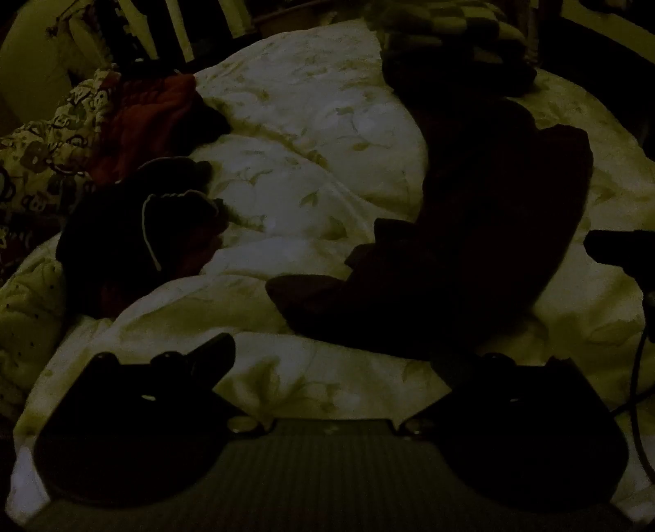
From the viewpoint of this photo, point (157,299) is 22 centimetres away.
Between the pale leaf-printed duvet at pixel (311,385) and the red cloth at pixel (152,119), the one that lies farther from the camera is the red cloth.
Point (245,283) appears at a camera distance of 26 centimetres.
